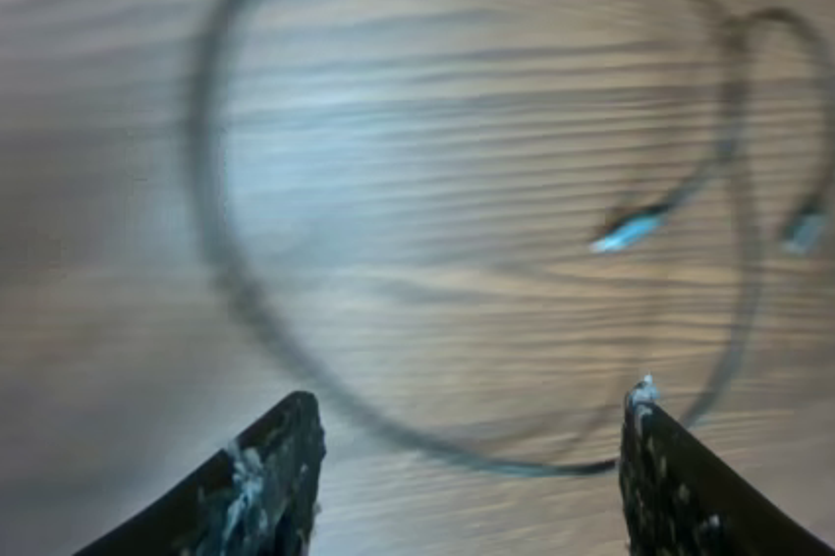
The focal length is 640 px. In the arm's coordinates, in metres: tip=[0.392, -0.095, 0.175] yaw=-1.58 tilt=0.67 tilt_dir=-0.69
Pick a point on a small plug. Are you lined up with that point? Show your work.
Small plug: at (629, 230)
Where the gripper would land if lowered vertically: (279, 305)
Error right in the picture ≈ 0.174 m
Error up in the picture ≈ 0.032 m
Picture right, in the arm's axes = (cos(yaw), sin(yaw)) = (cos(-1.58), sin(-1.58)) = (-0.009, -1.000)
Picture up, in the arm's axes = (-sin(yaw), cos(yaw)) = (1.000, -0.009)
Move = error right · picture right + error up · picture up = 0.174 · (-0.009, -1.000) + 0.032 · (1.000, -0.009) = (0.030, -0.174) m
New position = tip + move = (0.392, -0.095) + (0.030, -0.174) = (0.422, -0.269) m
Length of the move = √(0.030² + (-0.174)²) = 0.177 m
Lined up (within 0.02 m)? 0.177 ≥ 0.02, so no
